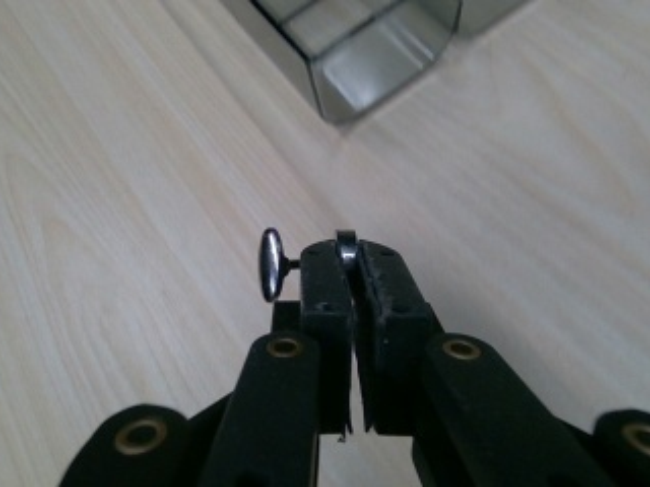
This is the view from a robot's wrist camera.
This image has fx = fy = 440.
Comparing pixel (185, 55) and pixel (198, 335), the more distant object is pixel (185, 55).
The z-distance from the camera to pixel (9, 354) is 165 millimetres.
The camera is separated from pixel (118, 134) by 189 millimetres.
